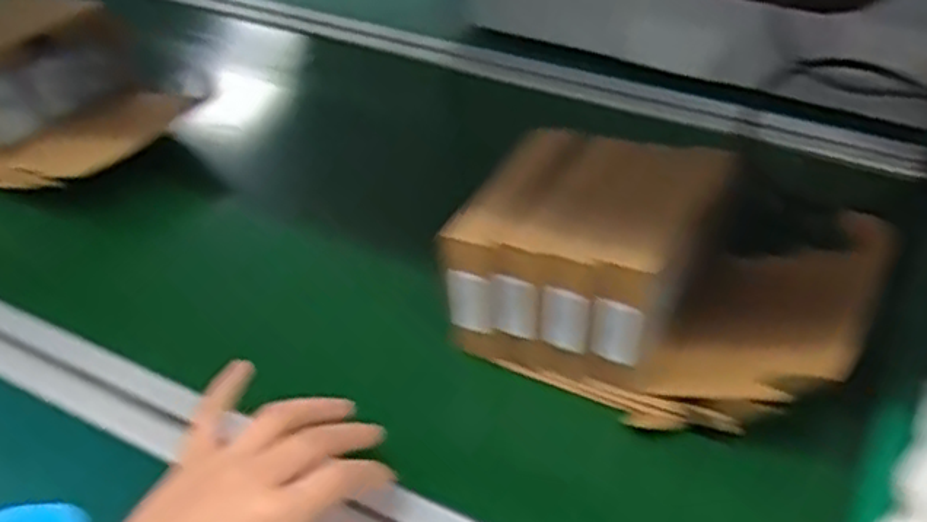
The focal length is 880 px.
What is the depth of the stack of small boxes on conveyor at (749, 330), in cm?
47.5
